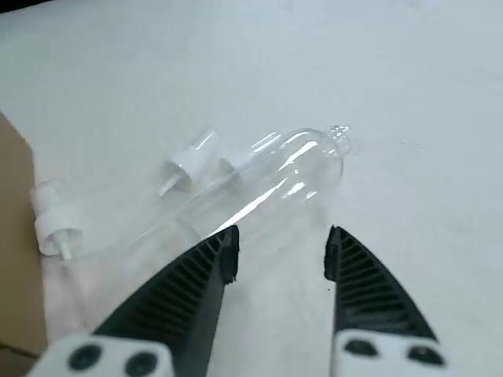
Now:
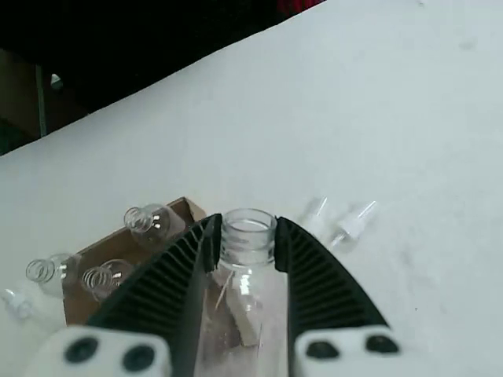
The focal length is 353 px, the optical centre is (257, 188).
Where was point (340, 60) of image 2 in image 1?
out of view
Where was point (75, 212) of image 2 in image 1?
out of view
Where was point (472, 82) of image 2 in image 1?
[418, 27]
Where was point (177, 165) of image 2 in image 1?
[28, 69]
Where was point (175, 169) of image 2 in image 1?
[24, 73]
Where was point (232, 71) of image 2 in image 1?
out of view
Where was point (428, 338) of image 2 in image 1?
hidden
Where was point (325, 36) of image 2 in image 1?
out of view
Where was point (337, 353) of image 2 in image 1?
on the gripper
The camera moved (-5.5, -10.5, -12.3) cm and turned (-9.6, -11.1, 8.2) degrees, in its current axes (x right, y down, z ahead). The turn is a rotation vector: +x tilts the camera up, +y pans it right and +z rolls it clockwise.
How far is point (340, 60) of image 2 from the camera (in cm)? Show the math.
Match in image 1: out of view, so can't triangulate
Depth by eye ≈ 44.6 cm
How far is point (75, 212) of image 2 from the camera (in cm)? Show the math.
Match in image 1: out of view, so can't triangulate
Depth by eye ≈ 46.8 cm
